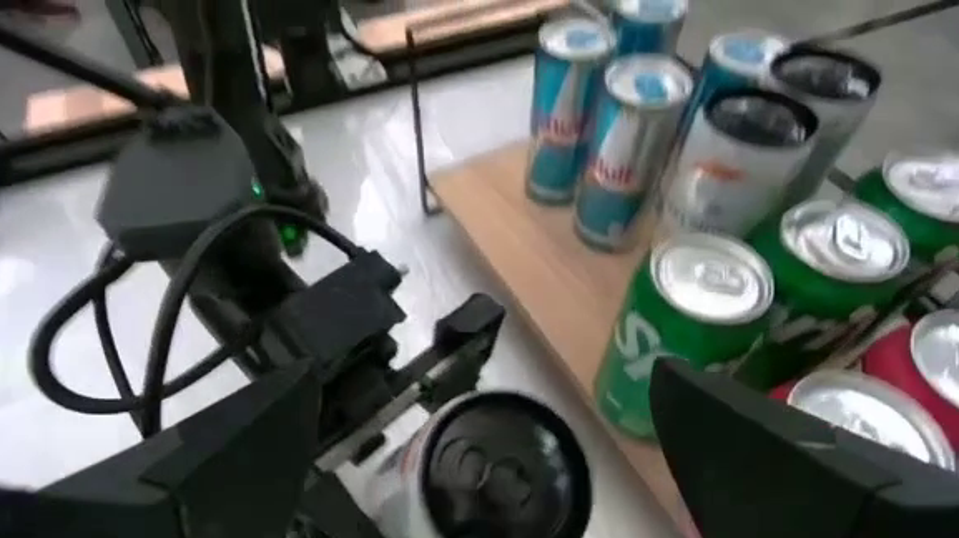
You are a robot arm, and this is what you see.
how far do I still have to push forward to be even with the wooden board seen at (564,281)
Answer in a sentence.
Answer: The forward distance from the fingertips along the approach axis to the wooden board seen at (564,281) is 29.1 centimetres.
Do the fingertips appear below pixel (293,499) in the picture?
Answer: No.
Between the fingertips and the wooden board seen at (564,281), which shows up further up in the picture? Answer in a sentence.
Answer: The wooden board seen at (564,281) is further up in the picture.
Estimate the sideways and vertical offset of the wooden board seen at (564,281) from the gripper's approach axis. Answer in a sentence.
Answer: Aligning the claw with the wooden board seen at (564,281) in the gripper's own frame takes 8.6 centimetres right and 7.5 centimetres down.
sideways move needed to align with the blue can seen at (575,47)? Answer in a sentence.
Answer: The sideways correction needed to align the end effector with the blue can seen at (575,47) is 8.4 centimetres right.
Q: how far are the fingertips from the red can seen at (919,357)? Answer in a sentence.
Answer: The straight-line distance between the gripper tips and the red can seen at (919,357) is 22.2 centimetres.
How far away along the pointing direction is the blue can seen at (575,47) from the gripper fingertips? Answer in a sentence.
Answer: The forward offset of the blue can seen at (575,47) from the gripper's fingertips along the gripper's axis is 30.8 centimetres.
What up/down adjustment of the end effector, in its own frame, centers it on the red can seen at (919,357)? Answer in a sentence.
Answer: The up/down offset of the red can seen at (919,357) from the tool axis, in gripper coordinates, is 4.5 centimetres down.
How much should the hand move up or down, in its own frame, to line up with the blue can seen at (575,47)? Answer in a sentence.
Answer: The up/down offset of the blue can seen at (575,47) from the tool axis, in the tool frame, is 8.9 centimetres up.
